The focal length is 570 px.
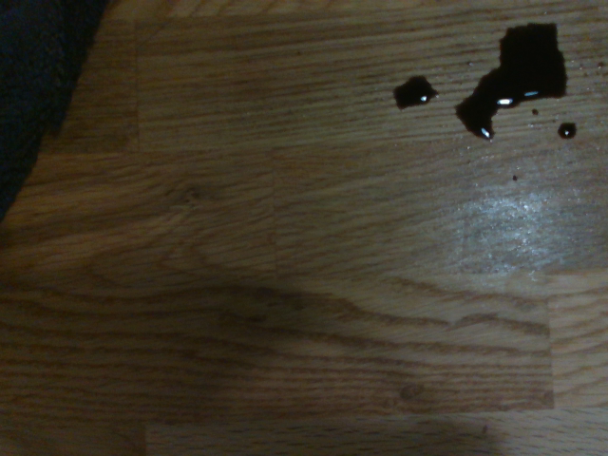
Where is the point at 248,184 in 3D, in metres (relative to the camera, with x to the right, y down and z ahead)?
(-0.017, -0.011, 0.174)

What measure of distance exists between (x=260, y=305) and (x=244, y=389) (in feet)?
0.08

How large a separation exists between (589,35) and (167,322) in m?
0.15

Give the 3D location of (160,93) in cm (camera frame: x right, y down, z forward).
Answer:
(-4.4, -3.9, 17.4)

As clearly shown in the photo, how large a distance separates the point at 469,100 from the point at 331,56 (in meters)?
0.04

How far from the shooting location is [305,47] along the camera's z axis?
0.572 ft

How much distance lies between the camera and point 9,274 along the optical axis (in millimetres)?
175

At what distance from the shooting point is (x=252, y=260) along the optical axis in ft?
0.57

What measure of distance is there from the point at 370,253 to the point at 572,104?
7.5 centimetres

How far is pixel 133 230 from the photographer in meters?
0.17

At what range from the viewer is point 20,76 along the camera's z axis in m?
0.15

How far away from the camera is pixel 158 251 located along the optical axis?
0.17 m

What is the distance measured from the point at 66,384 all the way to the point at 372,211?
0.345 feet

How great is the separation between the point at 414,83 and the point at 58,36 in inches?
3.97

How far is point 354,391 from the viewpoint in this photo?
0.17m

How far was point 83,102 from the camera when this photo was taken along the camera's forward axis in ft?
0.57

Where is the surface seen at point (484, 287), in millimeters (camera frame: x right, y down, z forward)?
(53, 19, 172)

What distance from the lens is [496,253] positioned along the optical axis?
172 mm
